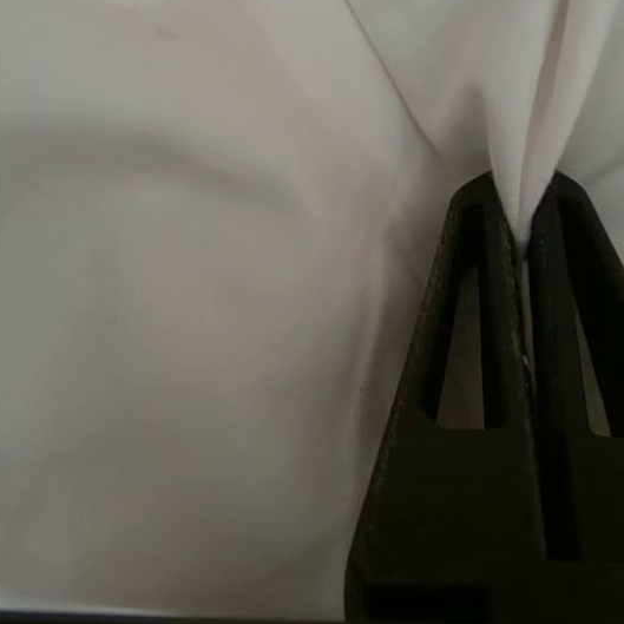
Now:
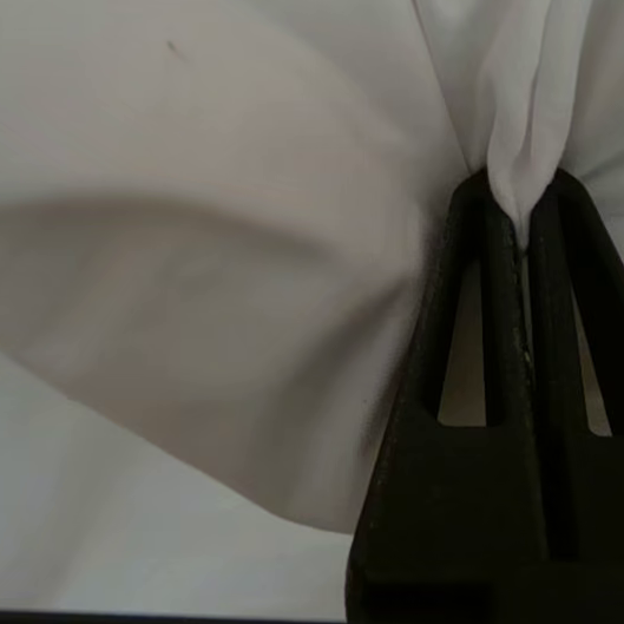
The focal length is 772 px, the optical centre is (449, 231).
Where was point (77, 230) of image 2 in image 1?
out of view
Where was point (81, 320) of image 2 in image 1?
out of view
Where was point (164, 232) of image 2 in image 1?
out of view
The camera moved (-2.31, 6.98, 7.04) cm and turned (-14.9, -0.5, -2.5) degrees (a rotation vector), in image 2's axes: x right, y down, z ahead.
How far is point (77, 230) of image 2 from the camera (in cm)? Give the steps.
In image 1: out of view, so can't triangulate
Depth ~ 13.3 cm
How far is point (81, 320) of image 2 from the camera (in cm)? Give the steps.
In image 1: out of view, so can't triangulate
Depth ~ 13.5 cm
